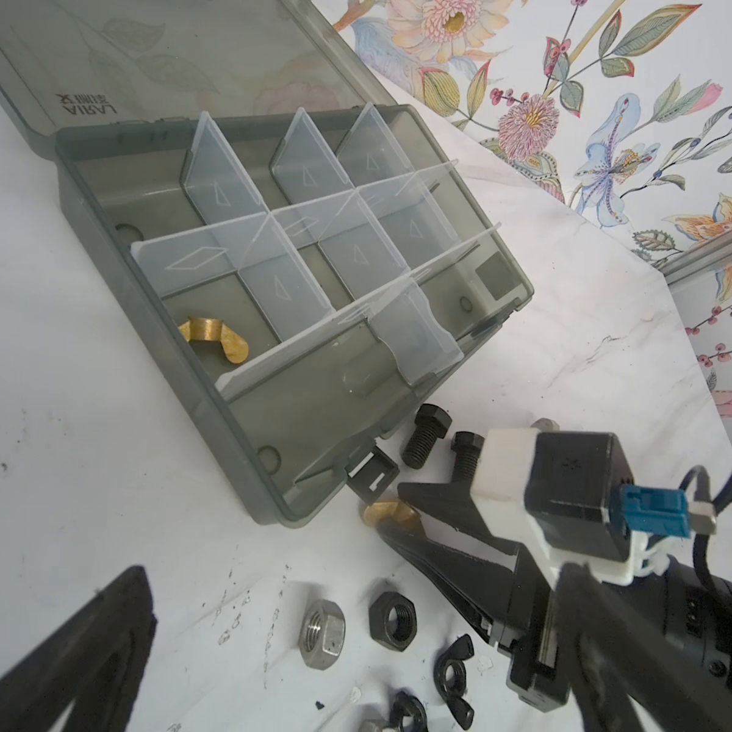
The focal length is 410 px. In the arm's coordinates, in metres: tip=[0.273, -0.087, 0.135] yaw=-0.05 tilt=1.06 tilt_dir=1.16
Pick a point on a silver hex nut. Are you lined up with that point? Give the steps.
Silver hex nut: at (323, 633)
Going straight down, the gripper lands at: (205, 593)
Offset right in the image ≈ 0.050 m
Offset up in the image ≈ -0.017 m
Image right, in the arm's axes = (cos(yaw), sin(yaw)) = (cos(-0.05), sin(-0.05)) = (0.999, -0.050)
Image up, in the arm's axes = (-sin(yaw), cos(yaw)) = (0.050, 0.999)
Move = offset right × image right + offset up × image up = 0.050 × (0.999, -0.050) + (-0.017) × (0.050, 0.999) = (0.049, -0.019) m
Target = tip + move = (0.273, -0.087) + (0.049, -0.019) = (0.322, -0.106) m
Distance to move = √(0.049² + (-0.019)²) = 0.053 m
Lined up (within 0.02 m)? 0.053 ≥ 0.02, so no
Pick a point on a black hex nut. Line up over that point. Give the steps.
Black hex nut: at (393, 618)
Going straight down, the gripper lands at: (205, 593)
Offset right in the image ≈ 0.105 m
Offset up in the image ≈ -0.013 m
Image right, in the arm's axes = (cos(yaw), sin(yaw)) = (cos(-0.05), sin(-0.05)) = (0.999, -0.050)
Image up, in the arm's axes = (-sin(yaw), cos(yaw)) = (0.050, 0.999)
Move = offset right × image right + offset up × image up = 0.105 × (0.999, -0.050) + (-0.013) × (0.050, 0.999) = (0.104, -0.018) m
Target = tip + move = (0.273, -0.087) + (0.104, -0.018) = (0.377, -0.105) m
Distance to move = √(0.104² + (-0.018)²) = 0.106 m
Lined up already (within 0.02 m)? 0.106 ≥ 0.02, so no
